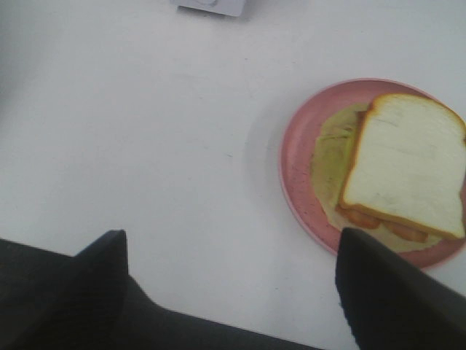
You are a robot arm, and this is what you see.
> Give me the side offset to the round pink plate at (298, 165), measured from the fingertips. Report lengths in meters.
Approximately 0.077 meters to the right.
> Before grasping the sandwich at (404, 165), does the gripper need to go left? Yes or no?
No.
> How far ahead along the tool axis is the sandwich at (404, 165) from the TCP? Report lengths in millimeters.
Approx. 217 millimeters.
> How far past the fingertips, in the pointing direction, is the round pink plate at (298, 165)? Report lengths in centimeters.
26.6 centimeters or so.
